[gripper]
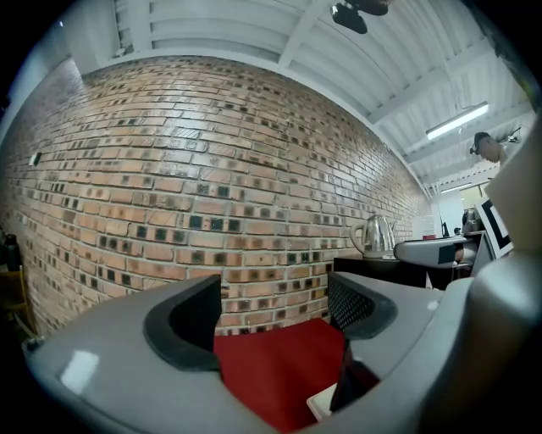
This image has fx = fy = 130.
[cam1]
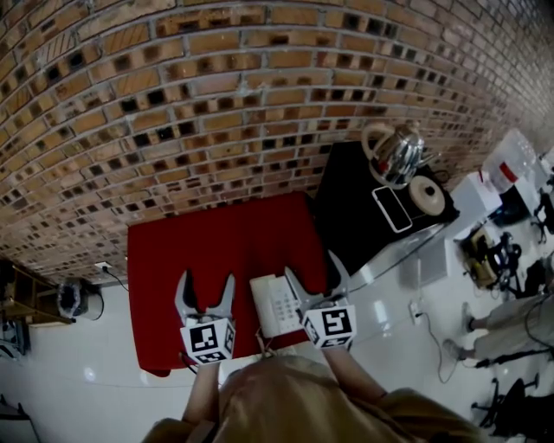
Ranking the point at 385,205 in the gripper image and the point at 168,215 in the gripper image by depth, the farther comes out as the point at 385,205 in the gripper image.
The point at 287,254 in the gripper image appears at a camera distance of 20.1 inches.
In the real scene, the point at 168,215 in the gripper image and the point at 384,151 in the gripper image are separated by 86.2 inches, point to point.
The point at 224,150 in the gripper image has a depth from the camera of 19.3 inches.
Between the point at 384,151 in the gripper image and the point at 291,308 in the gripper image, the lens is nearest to the point at 291,308 in the gripper image.
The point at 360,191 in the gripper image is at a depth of 31.1 inches.
